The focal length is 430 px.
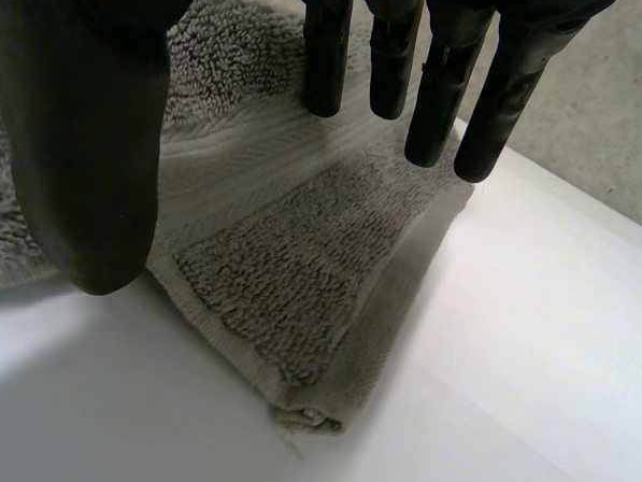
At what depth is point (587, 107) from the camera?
1.798ft

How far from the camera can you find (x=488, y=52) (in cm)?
57.7

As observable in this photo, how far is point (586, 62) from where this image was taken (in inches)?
21.01

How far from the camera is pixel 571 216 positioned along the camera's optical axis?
455mm

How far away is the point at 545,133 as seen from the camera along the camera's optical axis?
579 millimetres

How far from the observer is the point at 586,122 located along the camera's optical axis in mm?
554

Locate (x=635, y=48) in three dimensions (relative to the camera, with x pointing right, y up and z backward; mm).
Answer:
(376, 230, -509)

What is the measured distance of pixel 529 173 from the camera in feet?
1.722

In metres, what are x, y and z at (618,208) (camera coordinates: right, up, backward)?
(0.397, 0.044, -0.566)

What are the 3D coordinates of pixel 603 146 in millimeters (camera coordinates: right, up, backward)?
(369, 123, -554)

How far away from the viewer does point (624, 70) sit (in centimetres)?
52.0

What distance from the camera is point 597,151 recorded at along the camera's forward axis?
55.9 centimetres
